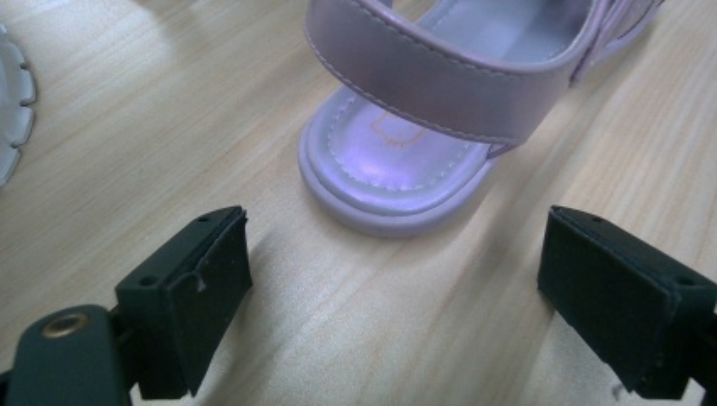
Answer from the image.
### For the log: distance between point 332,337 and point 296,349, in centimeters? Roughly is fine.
1 centimeter

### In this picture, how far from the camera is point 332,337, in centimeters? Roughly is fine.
9 centimeters

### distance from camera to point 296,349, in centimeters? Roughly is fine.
9 centimeters

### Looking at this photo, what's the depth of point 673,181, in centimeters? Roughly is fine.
12 centimeters

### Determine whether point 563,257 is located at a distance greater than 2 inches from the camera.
yes

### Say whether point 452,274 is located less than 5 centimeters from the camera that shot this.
no

